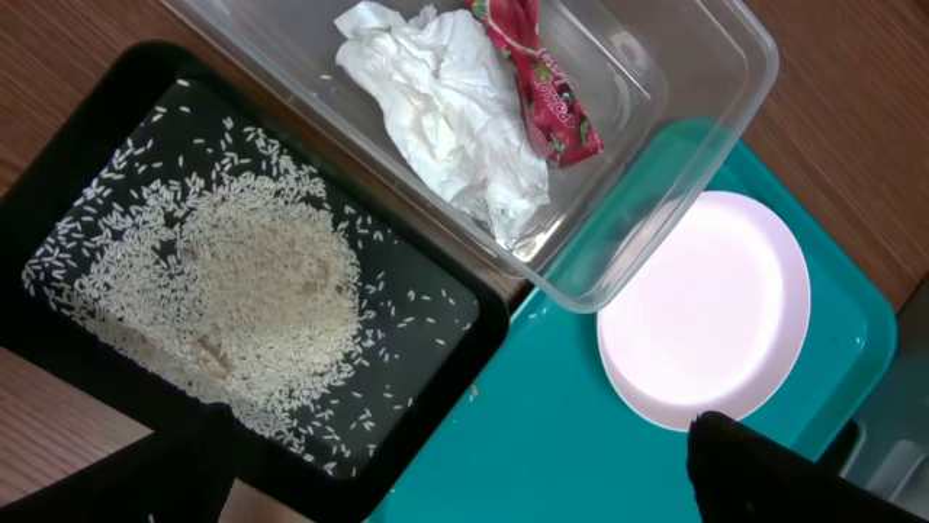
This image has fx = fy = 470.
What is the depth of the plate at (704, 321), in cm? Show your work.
Actual size ≈ 18.7 cm
Edges: (635, 412), (790, 232)
Size in the image = √((790 - 635)² + (412 - 232)²) = 238 px
Depth = focal length · actual size / size in the image = 470 · 18.7 / 238 = 36.9 cm
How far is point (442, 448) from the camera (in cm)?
35.0
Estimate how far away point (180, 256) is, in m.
0.297
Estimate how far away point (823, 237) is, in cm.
38.3
